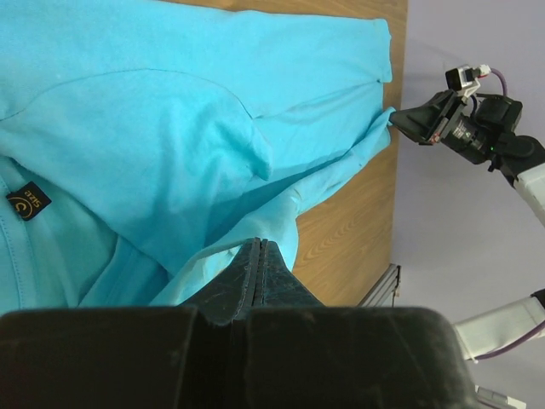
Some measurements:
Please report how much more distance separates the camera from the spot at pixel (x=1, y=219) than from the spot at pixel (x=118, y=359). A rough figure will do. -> 14 cm
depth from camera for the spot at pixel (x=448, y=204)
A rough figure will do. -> 76 cm
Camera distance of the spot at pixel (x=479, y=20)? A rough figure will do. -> 64 cm
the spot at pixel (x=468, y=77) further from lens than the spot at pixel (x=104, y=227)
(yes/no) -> yes
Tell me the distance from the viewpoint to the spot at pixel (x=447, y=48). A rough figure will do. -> 68 cm
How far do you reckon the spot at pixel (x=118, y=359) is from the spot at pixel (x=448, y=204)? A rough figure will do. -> 84 cm
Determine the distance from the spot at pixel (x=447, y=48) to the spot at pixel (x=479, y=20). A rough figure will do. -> 7 cm
